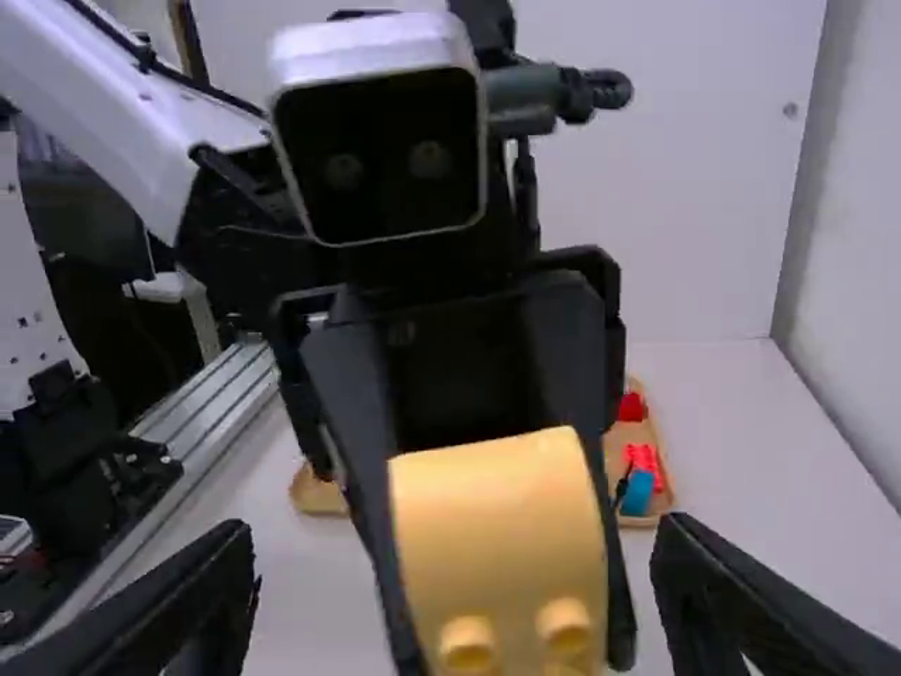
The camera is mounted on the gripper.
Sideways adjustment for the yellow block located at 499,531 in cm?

Right: 0.7 cm.

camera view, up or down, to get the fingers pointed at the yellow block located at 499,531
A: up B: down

A

